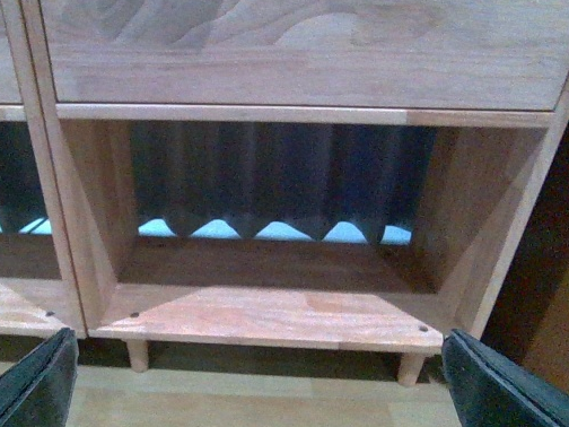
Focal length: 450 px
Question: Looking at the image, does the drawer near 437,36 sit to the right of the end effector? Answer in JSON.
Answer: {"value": true}

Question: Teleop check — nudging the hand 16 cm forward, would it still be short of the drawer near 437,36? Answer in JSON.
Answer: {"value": true}

